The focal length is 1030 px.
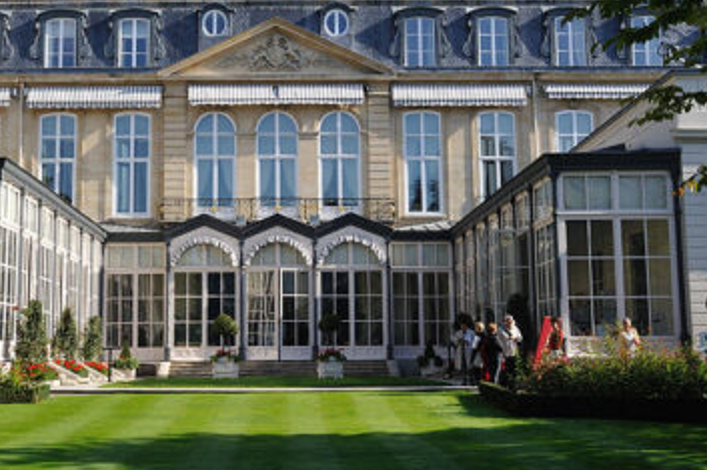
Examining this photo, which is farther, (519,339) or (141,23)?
(141,23)

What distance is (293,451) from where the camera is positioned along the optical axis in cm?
1112

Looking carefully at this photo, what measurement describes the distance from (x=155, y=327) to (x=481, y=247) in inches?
391

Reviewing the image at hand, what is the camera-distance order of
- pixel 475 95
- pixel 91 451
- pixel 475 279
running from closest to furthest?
pixel 91 451 < pixel 475 279 < pixel 475 95

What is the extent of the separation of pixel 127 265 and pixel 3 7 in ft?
33.6

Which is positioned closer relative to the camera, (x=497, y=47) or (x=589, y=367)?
(x=589, y=367)

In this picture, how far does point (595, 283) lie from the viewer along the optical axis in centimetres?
2104

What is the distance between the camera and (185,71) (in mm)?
32361

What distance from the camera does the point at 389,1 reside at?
113ft

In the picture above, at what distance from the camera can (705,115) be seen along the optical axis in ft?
68.9

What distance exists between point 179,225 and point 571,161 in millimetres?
13024

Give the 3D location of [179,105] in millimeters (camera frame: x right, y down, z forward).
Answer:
(-5586, -4174, 32651)

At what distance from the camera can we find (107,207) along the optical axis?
32.4 m

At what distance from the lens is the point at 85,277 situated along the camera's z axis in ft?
93.7

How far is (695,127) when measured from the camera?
2080 cm

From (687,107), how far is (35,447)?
755cm

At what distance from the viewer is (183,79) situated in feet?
106

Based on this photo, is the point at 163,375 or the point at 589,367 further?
the point at 163,375

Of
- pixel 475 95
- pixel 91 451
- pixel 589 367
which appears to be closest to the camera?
pixel 91 451

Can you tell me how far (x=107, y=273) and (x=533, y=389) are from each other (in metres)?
18.3

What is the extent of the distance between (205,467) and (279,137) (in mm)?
23610

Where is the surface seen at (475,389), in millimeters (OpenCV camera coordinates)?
(2411, 3055, 20967)

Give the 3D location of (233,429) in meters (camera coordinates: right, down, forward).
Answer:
(-1.54, 2.48, 13.27)
